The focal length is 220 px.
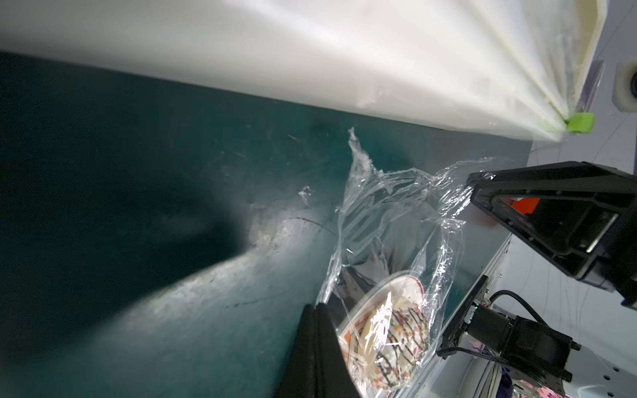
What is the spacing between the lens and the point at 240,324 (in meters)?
0.116

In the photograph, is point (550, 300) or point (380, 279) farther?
point (550, 300)

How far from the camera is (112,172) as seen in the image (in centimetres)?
7.0

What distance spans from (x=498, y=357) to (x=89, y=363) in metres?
0.571

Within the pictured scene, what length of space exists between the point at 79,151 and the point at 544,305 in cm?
91.8

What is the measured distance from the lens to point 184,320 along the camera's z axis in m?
0.097

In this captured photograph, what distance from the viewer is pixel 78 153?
0.064 metres

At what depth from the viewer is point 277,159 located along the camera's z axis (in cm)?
10.5

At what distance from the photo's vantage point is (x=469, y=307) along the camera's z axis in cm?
44.1

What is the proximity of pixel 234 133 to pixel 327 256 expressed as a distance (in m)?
0.093

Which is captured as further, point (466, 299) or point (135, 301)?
point (466, 299)

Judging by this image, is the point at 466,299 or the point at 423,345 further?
the point at 466,299

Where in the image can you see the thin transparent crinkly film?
(396, 213)

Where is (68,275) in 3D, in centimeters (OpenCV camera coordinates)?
(-7.8, 2.4, 6.9)

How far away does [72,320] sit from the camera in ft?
0.239

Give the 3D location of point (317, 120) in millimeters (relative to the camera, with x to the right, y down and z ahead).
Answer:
(1, -35, 114)

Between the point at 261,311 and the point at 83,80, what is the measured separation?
11.5 cm

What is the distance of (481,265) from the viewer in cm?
45.8

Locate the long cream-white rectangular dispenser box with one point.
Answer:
(310, 51)
